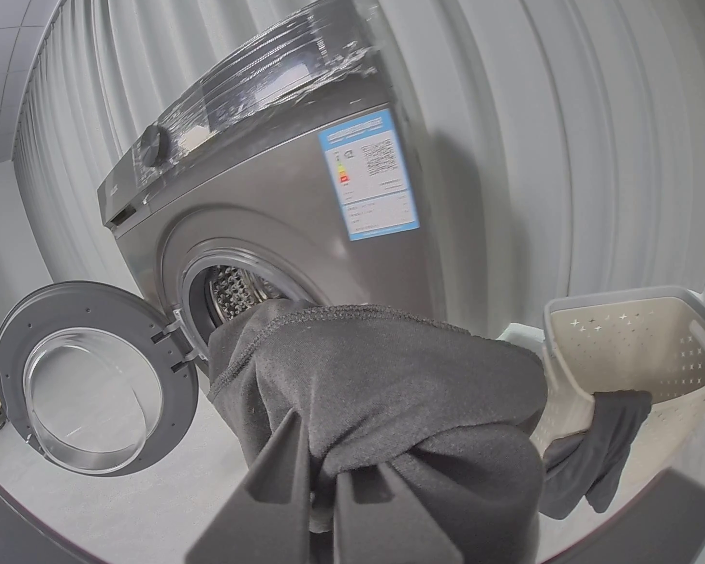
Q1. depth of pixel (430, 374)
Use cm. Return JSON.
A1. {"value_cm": 7.4}

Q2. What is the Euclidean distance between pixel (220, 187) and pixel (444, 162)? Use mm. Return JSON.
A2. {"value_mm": 650}

